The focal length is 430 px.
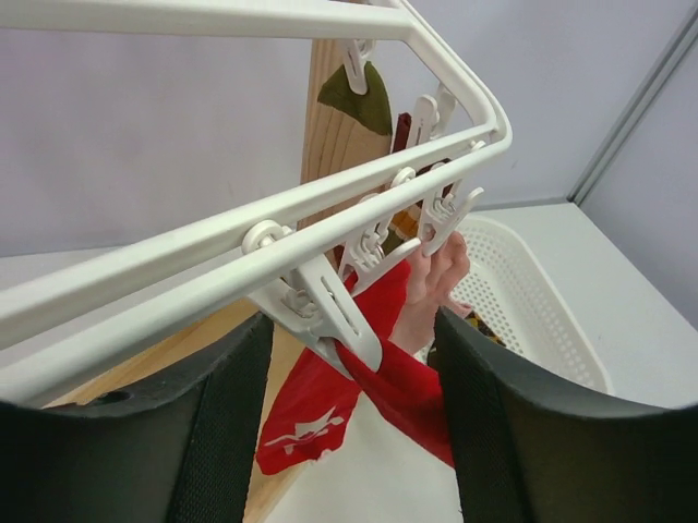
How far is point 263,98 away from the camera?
0.562 m

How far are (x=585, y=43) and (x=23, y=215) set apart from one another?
33.97 inches

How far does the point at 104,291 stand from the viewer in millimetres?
94

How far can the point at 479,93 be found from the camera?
0.237m

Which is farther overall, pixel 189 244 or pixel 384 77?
pixel 384 77

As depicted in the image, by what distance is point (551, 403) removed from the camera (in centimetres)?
6.9

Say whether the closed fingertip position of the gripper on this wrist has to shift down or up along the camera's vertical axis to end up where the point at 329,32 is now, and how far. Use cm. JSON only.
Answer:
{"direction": "up", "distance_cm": 13.1}

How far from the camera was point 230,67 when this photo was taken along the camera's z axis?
1.701ft

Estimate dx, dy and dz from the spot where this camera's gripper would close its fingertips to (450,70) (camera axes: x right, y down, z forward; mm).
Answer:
(57, -130, 95)

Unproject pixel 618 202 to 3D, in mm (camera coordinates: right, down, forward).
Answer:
(544, -126, 871)

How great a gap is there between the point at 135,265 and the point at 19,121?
21.23 inches

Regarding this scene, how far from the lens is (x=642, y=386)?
2.026ft

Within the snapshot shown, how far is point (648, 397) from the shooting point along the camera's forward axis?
60.6 centimetres

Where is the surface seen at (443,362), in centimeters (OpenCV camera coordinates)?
(2.5, 2.8, 12.1)

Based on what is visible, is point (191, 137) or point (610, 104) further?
point (610, 104)

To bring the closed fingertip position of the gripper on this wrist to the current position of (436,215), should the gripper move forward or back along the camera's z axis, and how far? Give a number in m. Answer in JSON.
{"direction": "forward", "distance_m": 0.087}

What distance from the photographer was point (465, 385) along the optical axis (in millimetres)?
99

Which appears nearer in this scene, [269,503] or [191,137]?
[269,503]

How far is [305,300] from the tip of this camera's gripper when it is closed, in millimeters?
17

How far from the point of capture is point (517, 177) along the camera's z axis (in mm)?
849

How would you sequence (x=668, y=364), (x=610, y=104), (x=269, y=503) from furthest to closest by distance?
(x=610, y=104) > (x=668, y=364) > (x=269, y=503)

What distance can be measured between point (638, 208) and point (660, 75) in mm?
242

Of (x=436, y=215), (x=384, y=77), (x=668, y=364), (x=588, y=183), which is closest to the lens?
(x=436, y=215)

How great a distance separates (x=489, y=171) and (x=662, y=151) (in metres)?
0.316

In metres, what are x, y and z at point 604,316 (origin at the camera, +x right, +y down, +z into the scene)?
(0.415, 0.089, 0.702)

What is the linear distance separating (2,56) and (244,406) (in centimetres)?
53.5

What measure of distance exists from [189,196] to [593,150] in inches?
30.78
